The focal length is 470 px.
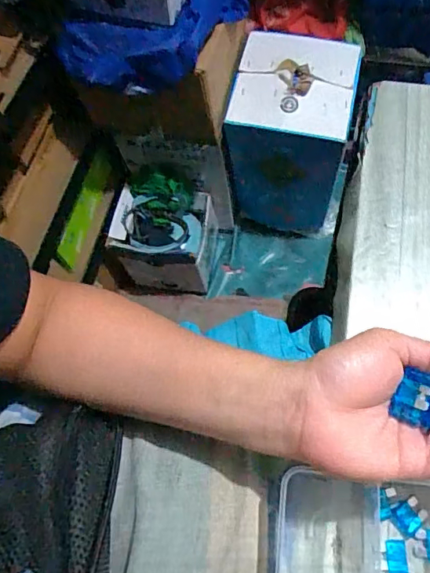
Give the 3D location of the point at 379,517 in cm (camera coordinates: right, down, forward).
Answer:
(11.1, 15.4, 32.1)

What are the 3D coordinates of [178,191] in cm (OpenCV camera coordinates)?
(-8.7, -23.1, 111.8)

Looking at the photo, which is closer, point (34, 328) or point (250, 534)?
point (250, 534)

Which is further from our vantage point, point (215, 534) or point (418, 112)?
point (418, 112)

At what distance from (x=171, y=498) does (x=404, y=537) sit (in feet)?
0.509

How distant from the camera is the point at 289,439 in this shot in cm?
27.6

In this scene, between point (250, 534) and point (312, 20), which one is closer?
point (250, 534)

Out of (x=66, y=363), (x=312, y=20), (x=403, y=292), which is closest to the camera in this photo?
(x=66, y=363)

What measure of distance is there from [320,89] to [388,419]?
0.776 m

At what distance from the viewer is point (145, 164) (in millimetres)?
1065

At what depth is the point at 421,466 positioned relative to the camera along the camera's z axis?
0.268 meters

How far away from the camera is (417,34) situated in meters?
0.961

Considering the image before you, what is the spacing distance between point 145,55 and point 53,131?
321 millimetres

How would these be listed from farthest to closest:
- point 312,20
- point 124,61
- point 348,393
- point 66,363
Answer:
point 312,20 > point 124,61 > point 66,363 > point 348,393

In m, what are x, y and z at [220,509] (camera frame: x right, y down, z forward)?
(0.005, 0.146, 0.325)

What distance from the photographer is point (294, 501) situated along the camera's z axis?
1.107 ft

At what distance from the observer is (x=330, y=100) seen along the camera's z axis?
884 mm

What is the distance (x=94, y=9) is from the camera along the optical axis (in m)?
0.741

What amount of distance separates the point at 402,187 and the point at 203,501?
0.309 metres

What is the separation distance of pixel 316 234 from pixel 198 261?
0.369m

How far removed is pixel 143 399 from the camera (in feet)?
1.055

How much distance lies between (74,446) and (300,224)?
3.223 ft

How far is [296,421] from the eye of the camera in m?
0.272
